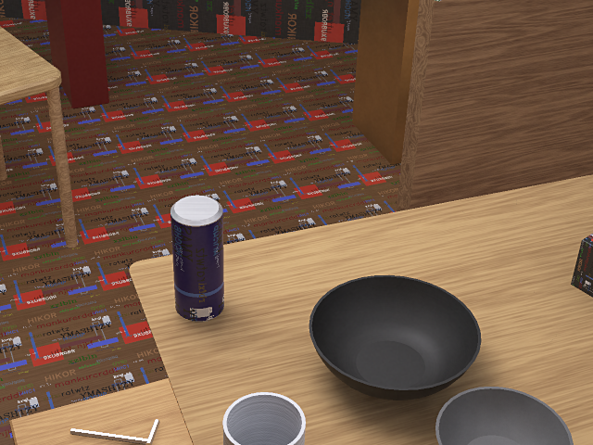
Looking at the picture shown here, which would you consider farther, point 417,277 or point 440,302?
point 417,277

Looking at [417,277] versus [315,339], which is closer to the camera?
[315,339]

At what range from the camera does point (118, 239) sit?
239.7 centimetres

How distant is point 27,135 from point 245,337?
76.91 inches

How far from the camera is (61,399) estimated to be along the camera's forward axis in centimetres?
194.9

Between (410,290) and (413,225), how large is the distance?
0.613 ft

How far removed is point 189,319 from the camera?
1031 mm

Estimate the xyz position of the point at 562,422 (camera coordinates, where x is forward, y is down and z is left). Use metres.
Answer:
(0.877, 0.184, -0.246)

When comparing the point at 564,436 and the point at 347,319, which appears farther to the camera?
the point at 347,319

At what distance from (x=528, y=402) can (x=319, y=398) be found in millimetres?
203

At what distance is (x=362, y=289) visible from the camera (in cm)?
102.5

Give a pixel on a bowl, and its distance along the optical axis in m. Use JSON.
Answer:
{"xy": [394, 336], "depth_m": 1.019}

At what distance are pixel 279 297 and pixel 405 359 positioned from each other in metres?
0.167

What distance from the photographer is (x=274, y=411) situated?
0.828 m

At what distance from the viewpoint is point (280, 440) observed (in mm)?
846

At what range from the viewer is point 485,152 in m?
2.209

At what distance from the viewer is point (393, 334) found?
102.2 cm

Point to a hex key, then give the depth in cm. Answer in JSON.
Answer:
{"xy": [119, 437], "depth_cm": 89.8}

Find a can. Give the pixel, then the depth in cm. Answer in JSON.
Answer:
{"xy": [197, 258], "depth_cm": 98.2}

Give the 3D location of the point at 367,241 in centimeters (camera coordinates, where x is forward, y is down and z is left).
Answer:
(116.8, 2.3, -8.6)
